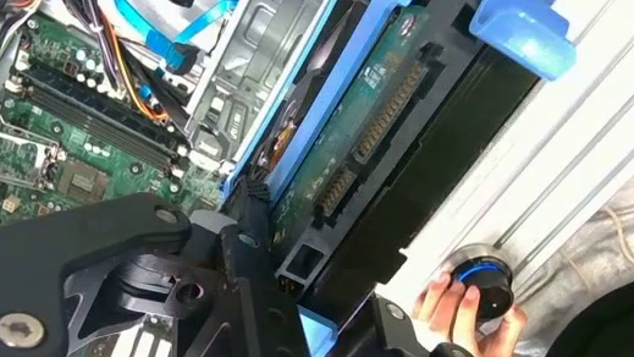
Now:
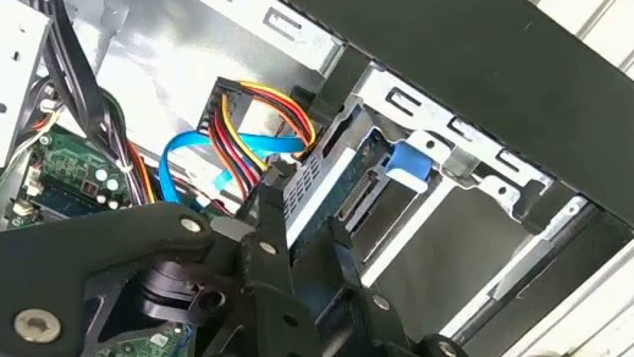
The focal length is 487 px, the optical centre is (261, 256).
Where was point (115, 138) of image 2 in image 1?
[88, 3]
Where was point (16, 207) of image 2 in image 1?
[8, 84]
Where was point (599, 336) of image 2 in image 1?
[526, 223]
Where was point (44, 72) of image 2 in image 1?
out of view
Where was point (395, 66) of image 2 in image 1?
out of view
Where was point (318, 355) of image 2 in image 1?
on the gripper
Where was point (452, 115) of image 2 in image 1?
out of view
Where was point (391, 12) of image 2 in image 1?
out of view
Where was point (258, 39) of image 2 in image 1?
out of view
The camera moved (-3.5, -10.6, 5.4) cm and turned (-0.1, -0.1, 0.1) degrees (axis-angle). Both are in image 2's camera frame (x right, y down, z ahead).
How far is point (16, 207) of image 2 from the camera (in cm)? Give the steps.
Same point in image 1: (8, 84)
Lens distortion: small
Without the rotation = (8, 84) rotated by (0.1, 0.1, -0.1) degrees = (9, 84)
Parallax in y = 84 − 207 = -123 px
Pixels from centre = 84 − 256 = -172 px
Depth = (focal length × move down − pixels from centre × move ahead) / parallax = (487 × (-10.6) − (-172) × 5.4) / (-123) = (-5162.2 − (-928.8)) / (-123) = -4233.4 / (-123) = 34.4 cm
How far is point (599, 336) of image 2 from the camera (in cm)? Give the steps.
Same point in image 1: (526, 223)
Lens distortion: small
Without the rotation = (526, 223) rotated by (0.1, 0.1, -0.1) degrees = (527, 222)
Parallax in y = 222 − 336 = -114 px
Pixels from centre = 222 − 256 = -34 px
Depth = (focal length × move down − pixels from centre × move ahead) / parallax = (487 × (-10.6) − (-34) × 5.4) / (-114) = (-5162.2 − (-183.6)) / (-114) = -4978.6 / (-114) = 43.7 cm
